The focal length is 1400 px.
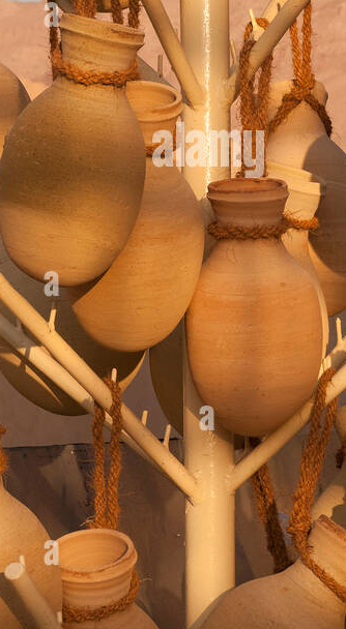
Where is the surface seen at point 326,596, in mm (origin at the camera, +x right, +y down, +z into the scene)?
(213, 389, 1977)

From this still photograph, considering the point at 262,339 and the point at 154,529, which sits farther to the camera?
the point at 154,529

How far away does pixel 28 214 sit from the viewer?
1749mm

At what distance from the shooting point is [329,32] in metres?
54.6

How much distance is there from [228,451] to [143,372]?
5105mm

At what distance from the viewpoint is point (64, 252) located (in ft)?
5.74

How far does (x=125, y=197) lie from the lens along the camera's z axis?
1738 mm

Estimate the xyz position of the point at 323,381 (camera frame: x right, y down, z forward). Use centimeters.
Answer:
(22, 10, 207)

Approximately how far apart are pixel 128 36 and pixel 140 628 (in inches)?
32.8

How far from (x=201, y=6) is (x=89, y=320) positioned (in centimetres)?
59

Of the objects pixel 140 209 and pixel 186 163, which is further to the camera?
pixel 186 163

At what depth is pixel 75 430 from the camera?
22.4ft

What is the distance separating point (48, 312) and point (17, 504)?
0.46 m

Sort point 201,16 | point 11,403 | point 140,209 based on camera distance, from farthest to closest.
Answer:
point 11,403, point 201,16, point 140,209

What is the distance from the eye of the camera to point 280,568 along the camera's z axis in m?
2.20

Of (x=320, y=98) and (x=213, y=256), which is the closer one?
(x=213, y=256)

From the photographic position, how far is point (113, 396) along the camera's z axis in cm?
205

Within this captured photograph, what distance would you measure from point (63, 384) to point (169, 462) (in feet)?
0.65

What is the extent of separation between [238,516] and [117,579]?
1.25 m

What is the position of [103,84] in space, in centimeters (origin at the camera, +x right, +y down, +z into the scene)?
(-9, -29, 173)

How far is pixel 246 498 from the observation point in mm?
3192

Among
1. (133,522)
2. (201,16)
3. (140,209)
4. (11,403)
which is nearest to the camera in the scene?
(140,209)

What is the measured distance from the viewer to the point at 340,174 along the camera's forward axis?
2.34 metres
